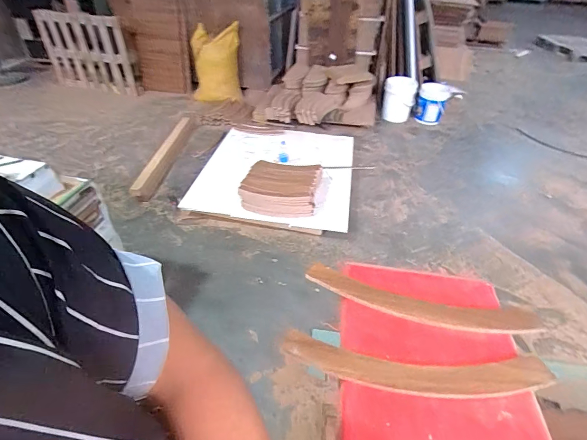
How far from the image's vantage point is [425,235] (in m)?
2.206

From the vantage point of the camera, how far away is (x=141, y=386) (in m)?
0.279

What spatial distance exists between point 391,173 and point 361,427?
2.464 m

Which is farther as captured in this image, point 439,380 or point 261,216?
point 261,216

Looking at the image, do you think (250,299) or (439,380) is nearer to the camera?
(439,380)

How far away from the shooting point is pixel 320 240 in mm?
2156

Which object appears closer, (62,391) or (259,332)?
(62,391)

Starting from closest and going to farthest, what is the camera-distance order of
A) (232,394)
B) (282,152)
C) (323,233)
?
1. (232,394)
2. (323,233)
3. (282,152)

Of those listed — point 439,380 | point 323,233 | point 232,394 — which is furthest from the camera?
point 323,233

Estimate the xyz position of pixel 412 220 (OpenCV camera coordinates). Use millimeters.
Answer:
(824, 2, 2320)

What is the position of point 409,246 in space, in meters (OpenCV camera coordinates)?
(0.743, 0.169, 2.139)

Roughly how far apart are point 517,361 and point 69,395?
0.653 meters

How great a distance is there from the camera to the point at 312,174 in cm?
216.9

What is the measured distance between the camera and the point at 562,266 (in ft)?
6.630

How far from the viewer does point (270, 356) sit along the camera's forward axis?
5.140ft

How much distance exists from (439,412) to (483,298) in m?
0.275

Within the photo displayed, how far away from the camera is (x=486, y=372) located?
56.2 cm

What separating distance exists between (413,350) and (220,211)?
1.764m

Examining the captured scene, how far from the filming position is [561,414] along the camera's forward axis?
134.7 cm

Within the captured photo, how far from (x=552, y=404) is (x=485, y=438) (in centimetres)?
124.1

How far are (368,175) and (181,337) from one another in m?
2.525

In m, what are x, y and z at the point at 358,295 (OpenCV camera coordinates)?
(0.129, 0.149, 0.663)

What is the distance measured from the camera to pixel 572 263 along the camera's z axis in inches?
79.54
